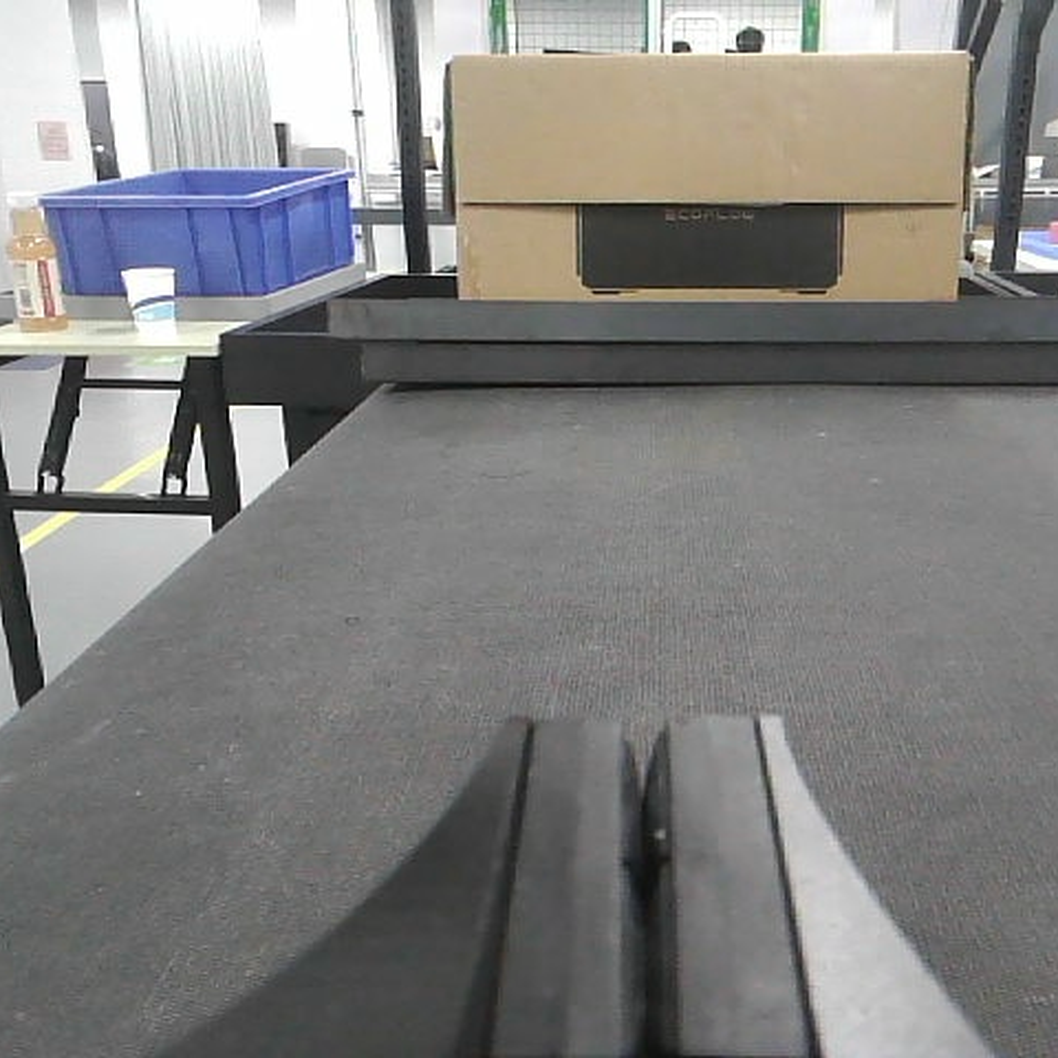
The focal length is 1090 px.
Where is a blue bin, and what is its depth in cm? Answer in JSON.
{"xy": [190, 228], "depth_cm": 157.1}
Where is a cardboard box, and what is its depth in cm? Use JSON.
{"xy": [708, 177], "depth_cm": 96.7}
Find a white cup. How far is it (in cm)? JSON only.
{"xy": [148, 298], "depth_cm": 151.0}
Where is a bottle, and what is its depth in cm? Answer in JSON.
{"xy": [34, 261], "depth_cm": 152.5}
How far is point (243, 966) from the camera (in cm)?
31.1
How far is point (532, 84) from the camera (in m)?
0.966
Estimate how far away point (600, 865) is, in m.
0.087
